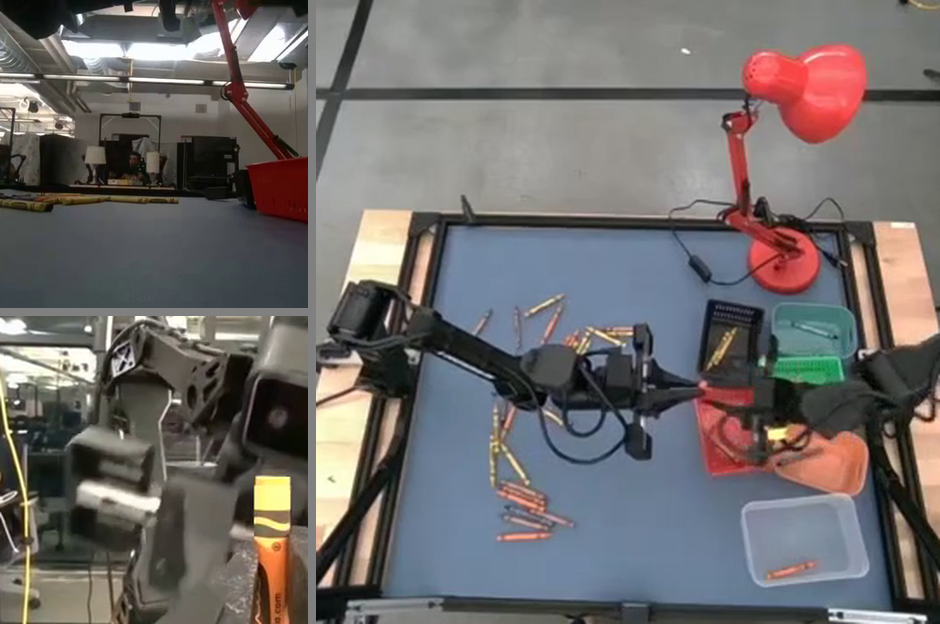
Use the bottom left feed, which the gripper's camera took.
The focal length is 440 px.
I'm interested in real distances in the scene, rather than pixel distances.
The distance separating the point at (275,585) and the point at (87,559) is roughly 3.52 meters.
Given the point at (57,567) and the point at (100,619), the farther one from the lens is the point at (57,567).
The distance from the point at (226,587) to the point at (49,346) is 3.58 meters.
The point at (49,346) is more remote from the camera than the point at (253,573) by 3.36 meters.
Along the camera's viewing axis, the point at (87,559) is 3.51 meters out.
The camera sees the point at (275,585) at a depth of 0.09 meters.
